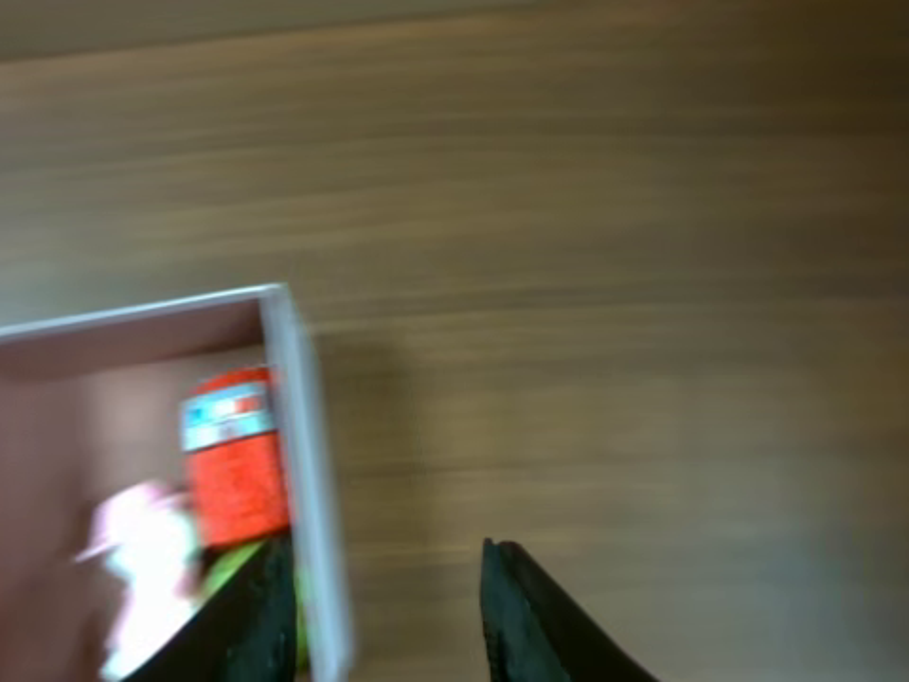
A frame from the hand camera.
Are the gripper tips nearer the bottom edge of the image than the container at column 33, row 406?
Yes
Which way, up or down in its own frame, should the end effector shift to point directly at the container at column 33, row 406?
Down
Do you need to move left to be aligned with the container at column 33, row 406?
Yes
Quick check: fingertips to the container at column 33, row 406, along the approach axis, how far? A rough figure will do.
26 cm
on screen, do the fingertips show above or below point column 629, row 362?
Below
